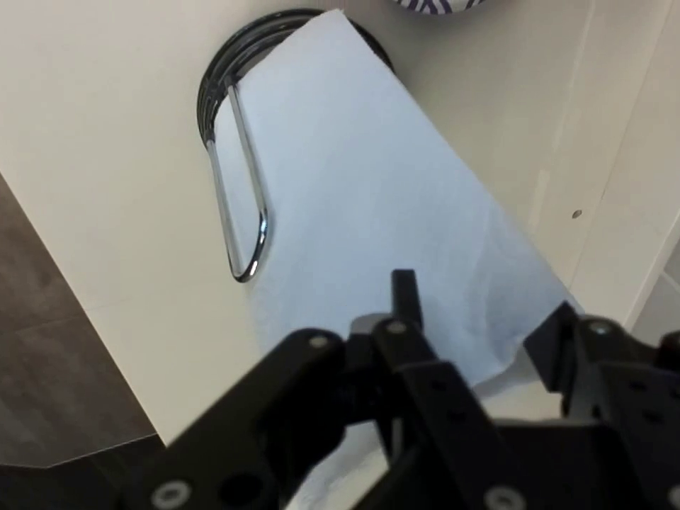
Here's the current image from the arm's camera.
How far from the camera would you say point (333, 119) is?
Approximately 27.0cm
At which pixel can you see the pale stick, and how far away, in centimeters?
Not in frame
